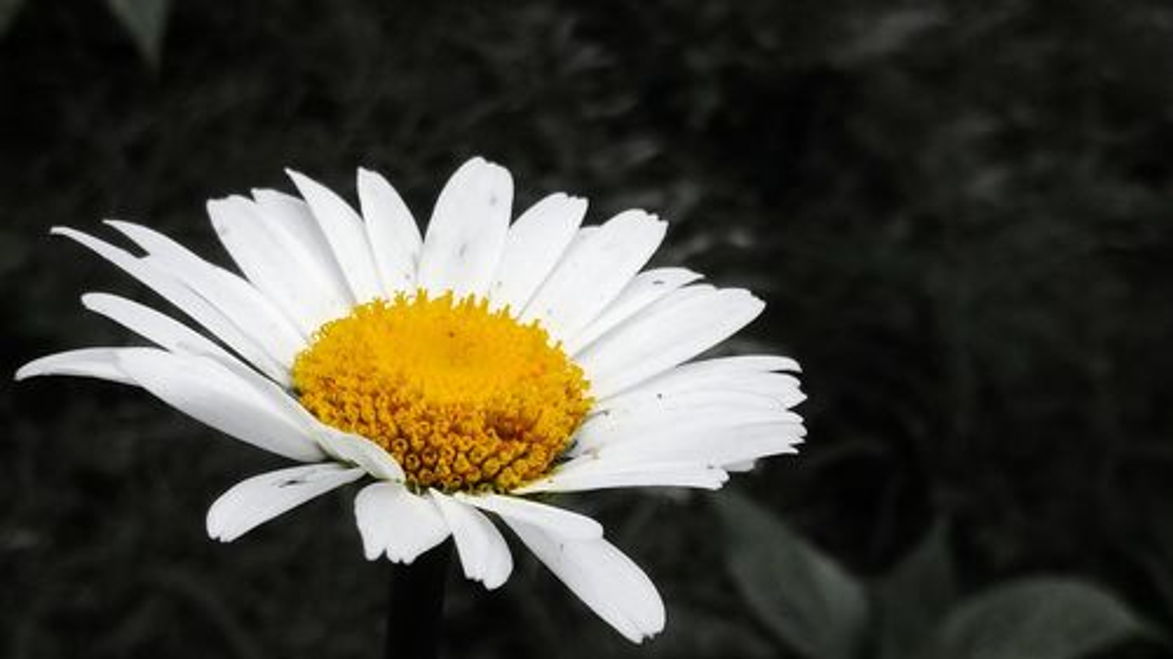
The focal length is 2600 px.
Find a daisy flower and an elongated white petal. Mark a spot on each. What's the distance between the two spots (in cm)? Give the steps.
Daisy flower: pixel (446, 369), depth ≈ 17.5 cm
Elongated white petal: pixel (184, 301), depth ≈ 17.5 cm
Offset in the image plane ≈ 1.8 cm
Depth offset = 17.5 - 17.5 = 0.0 cm
Distance = √(offset in the image plane² + depth offset²) = √(1.8² + 0.0²) = 1.8 cm
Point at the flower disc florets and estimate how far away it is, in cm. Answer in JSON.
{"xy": [446, 390], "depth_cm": 17.3}
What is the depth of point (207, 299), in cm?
17.9
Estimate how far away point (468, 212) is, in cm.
19.8
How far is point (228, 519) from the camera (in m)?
0.154
